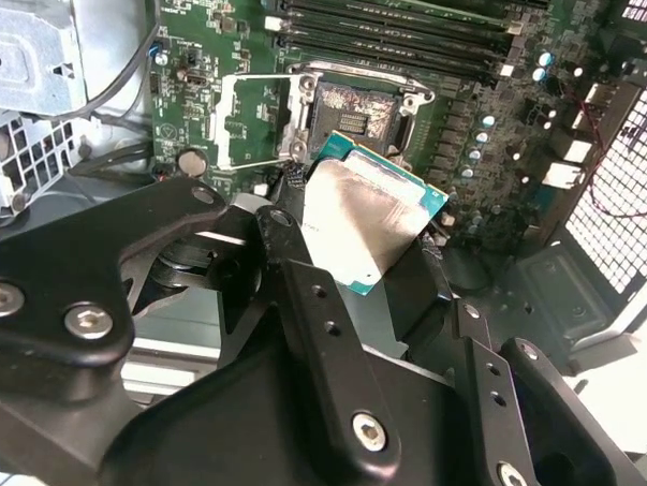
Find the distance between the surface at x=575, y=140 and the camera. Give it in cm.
28.1 cm
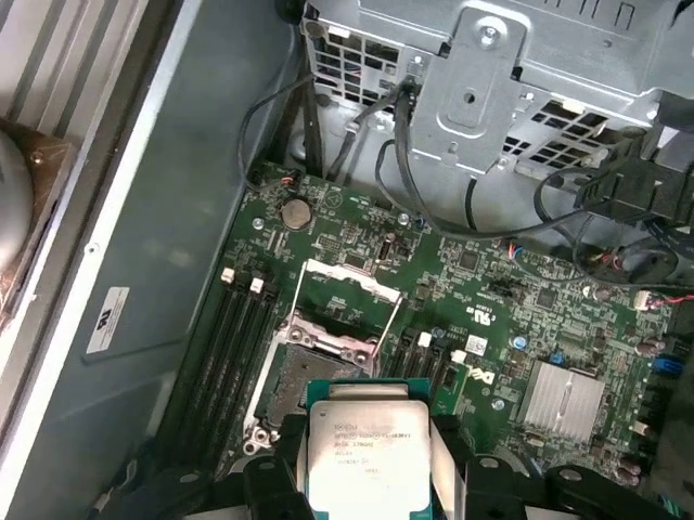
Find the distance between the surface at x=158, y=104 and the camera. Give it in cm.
15.3 cm
